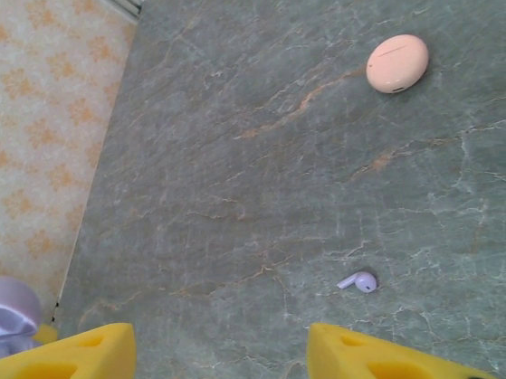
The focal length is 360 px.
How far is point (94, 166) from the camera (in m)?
0.774
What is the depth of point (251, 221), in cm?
39.3
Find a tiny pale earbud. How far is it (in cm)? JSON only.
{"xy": [364, 280], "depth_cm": 28.5}
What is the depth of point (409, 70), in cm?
29.2
